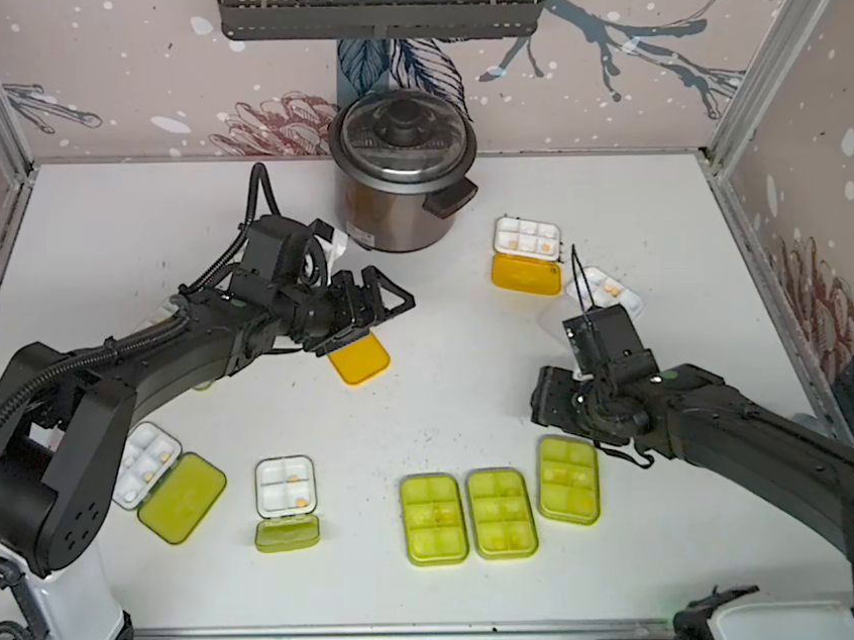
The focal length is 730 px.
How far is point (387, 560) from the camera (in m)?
0.837
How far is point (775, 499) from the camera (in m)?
0.537
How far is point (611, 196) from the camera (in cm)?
121.0
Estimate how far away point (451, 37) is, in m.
1.117
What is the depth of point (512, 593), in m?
0.821
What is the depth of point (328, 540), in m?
0.852
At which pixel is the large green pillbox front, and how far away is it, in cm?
(502, 508), 85.8 cm
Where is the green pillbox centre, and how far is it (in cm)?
(433, 515), 85.5 cm
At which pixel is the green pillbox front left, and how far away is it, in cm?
(173, 489), 88.4 cm
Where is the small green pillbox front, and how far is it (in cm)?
(287, 489), 87.6 cm
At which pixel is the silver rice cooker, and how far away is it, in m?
(401, 156), 0.983 m
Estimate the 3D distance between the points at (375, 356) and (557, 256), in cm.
32.2
